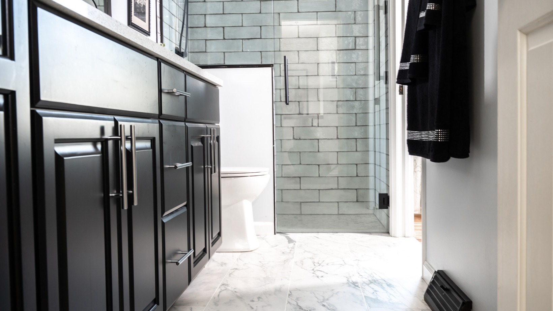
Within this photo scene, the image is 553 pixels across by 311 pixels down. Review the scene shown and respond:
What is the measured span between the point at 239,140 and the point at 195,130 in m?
1.23

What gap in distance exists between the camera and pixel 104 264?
0.90 m

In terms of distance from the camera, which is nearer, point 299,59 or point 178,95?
point 178,95

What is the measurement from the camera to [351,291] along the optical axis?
1.75 meters

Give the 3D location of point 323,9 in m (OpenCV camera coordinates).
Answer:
(0.33, -1.02, 2.76)

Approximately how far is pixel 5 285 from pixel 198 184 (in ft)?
3.36

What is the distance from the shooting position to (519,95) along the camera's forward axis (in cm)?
63

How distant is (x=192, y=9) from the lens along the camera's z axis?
2.84 metres

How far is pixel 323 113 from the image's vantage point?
2.80 meters

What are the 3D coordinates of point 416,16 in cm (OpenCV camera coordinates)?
(57, -57, 163)

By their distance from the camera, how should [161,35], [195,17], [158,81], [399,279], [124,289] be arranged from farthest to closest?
[195,17]
[161,35]
[399,279]
[158,81]
[124,289]

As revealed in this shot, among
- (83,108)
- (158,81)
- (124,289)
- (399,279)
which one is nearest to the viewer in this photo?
(83,108)

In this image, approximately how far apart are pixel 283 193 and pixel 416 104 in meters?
1.42

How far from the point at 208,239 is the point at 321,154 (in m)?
1.28

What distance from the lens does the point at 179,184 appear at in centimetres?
139

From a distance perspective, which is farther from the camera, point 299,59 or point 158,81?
point 299,59

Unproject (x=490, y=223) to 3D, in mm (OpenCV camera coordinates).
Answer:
(666, 211, 1232)

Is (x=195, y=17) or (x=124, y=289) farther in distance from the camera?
(x=195, y=17)

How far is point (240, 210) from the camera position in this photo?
2414mm

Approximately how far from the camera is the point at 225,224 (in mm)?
2438

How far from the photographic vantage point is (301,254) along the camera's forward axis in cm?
234

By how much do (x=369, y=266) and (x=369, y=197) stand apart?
80 centimetres

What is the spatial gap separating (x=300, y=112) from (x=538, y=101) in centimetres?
226
